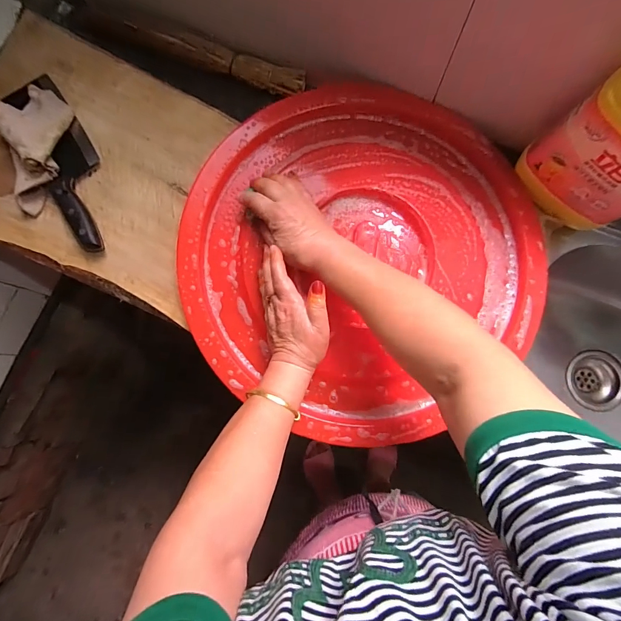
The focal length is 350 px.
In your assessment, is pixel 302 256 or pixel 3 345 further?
pixel 3 345

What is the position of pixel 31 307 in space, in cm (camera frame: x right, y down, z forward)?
(-63.3, -0.6, 78.8)

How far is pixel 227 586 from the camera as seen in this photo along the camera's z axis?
266 mm

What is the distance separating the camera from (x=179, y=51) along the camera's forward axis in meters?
0.561

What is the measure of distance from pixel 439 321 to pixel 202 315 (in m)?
0.288

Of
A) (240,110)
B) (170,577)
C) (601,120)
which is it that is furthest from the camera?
(240,110)

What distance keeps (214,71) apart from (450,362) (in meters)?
0.565

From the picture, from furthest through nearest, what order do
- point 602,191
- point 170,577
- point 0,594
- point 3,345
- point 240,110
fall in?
point 0,594
point 3,345
point 240,110
point 602,191
point 170,577

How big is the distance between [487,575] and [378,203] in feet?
1.394

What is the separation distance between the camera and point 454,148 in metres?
0.510

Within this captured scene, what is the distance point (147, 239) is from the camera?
0.495m

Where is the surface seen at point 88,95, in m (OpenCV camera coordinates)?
(-0.337, -0.326, 0.535)

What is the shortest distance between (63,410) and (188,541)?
1065 mm

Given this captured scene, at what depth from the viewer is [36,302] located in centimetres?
79.4

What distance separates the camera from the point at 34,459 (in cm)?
105.1

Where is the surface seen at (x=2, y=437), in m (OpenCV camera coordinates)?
(-0.822, 0.339, 0.920)

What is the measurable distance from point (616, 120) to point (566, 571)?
1.392ft

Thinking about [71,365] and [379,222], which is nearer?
[379,222]

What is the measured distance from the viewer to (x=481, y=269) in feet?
1.603

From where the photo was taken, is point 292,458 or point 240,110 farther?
point 292,458

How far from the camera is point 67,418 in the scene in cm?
110.3

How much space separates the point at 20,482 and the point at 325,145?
126.9 cm

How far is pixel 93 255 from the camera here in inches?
19.24
